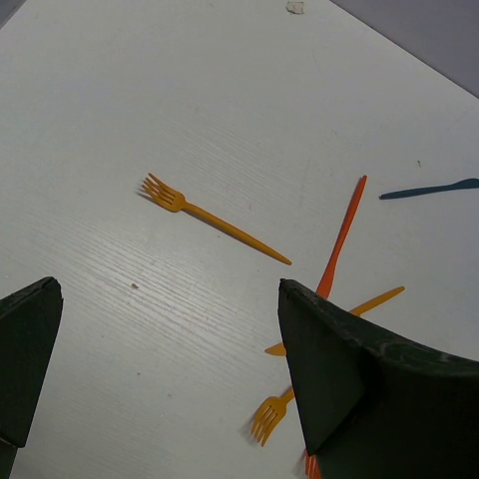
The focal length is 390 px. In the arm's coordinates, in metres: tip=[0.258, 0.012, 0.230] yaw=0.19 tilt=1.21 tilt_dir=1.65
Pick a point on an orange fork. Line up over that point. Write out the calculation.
Orange fork: pixel (210, 219)
Spot straight below the gripper: (105, 334)
Offset right in the picture ≈ 0.099 m
Offset up in the picture ≈ 0.119 m
Picture right, in the arm's axes = (cos(yaw), sin(yaw)) = (cos(0.19), sin(0.19)) = (0.982, 0.189)
Picture up, in the arm's axes = (-sin(yaw), cos(yaw)) = (-0.189, 0.982)
Move = offset right * picture right + offset up * picture up = 0.099 * (0.982, 0.189) + 0.119 * (-0.189, 0.982) = (0.075, 0.136) m
New position = tip + move = (0.258, 0.012) + (0.075, 0.136) = (0.333, 0.148) m
Distance to move = sqrt(0.075^2 + 0.136^2) = 0.155 m
Already lined up (within 0.02 m)? 0.155 >= 0.02, so no
